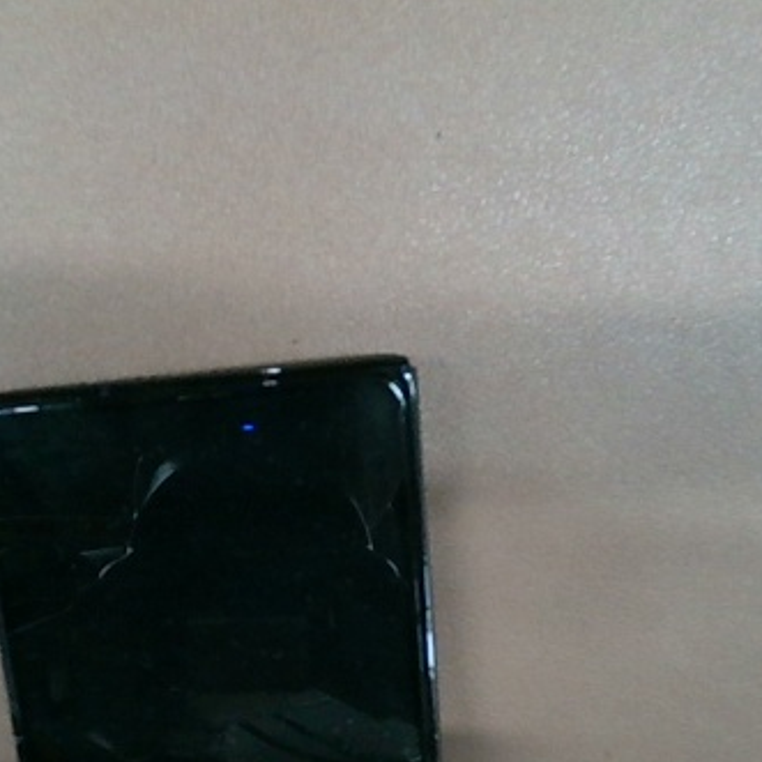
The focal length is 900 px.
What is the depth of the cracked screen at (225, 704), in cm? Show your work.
Actual size ≈ 7.1 cm
Edge pixels: (13, 718), (436, 691)
Apparent size = √((436 - 13)² + (718 - 691)²) = 424 px
Distance = focal length · actual size / apparent size = 900 · 7.1 / 424 = 15.1 cm
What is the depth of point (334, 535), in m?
0.143
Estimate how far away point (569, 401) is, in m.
0.147
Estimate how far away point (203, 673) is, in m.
0.148
